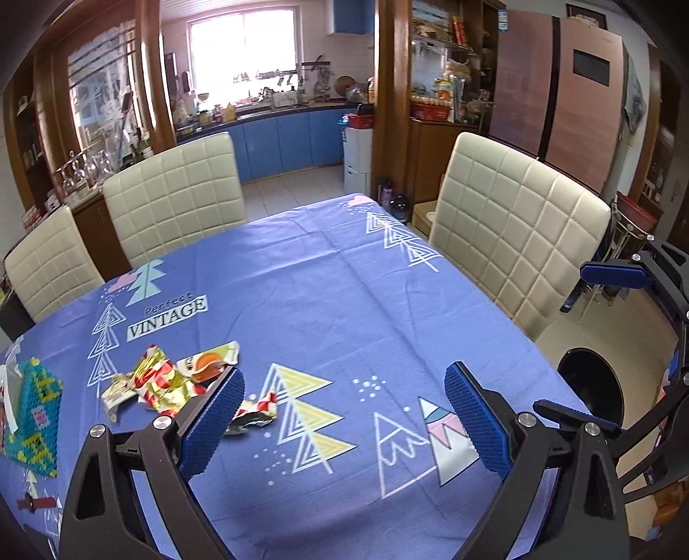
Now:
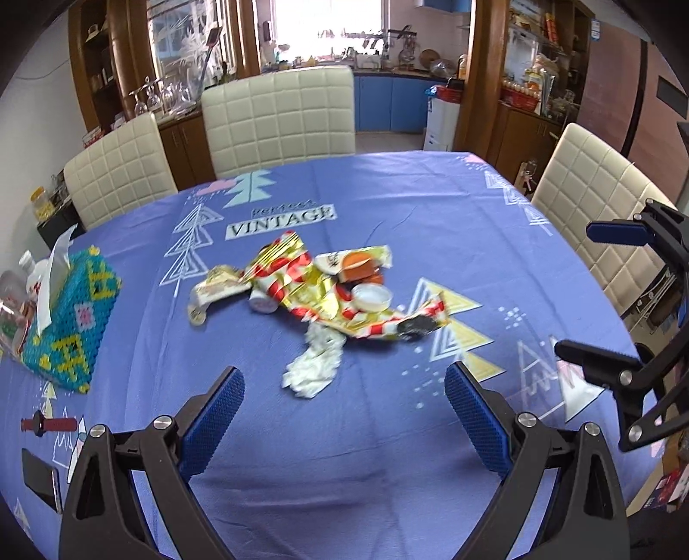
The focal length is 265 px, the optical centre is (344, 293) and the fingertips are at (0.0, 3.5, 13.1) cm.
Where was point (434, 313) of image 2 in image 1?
[266, 406]
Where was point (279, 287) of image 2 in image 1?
[150, 395]
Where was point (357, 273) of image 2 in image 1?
[206, 375]
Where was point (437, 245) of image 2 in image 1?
[294, 323]
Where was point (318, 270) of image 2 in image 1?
[180, 374]
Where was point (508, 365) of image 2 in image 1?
[360, 440]
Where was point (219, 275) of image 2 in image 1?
[118, 382]
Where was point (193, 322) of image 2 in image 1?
[111, 419]
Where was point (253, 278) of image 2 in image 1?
[134, 388]
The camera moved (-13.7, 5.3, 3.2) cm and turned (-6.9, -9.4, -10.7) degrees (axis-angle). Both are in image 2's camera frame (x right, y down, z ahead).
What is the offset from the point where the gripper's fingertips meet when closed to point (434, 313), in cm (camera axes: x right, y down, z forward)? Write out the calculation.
Match in image 1: (266, 406)
Lens distortion: too large to triangulate
Depth ≈ 23.3 cm
Right of the camera ≈ 8.2 cm
Down from the camera ≈ 1.9 cm
From the fingertips = (right, down, depth) − fingertips = (8.2, 1.9, 23.3) − (0.0, 3.5, 13.1) = (8.2, -1.6, 10.2) cm
Between the fingers? no
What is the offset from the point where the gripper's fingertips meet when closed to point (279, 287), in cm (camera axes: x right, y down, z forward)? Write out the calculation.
Match in image 1: (150, 395)
Lens distortion: too large to triangulate
Depth ≈ 24.1 cm
Right of the camera ≈ -6.1 cm
Down from the camera ≈ -0.5 cm
From the fingertips = (right, down, depth) − fingertips = (-6.1, -0.5, 24.1) − (0.0, 3.5, 13.1) = (-6.1, -4.0, 11.0) cm
Between the fingers? no
